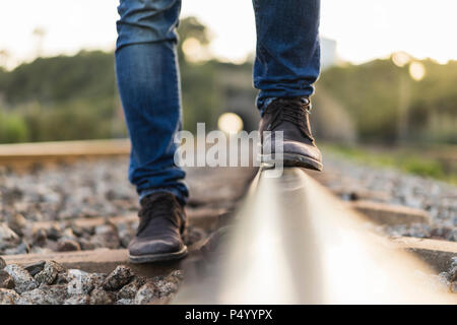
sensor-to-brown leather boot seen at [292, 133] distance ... 1223 millimetres
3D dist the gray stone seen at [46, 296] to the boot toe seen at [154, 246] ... 252 millimetres
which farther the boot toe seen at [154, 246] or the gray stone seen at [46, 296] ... The boot toe
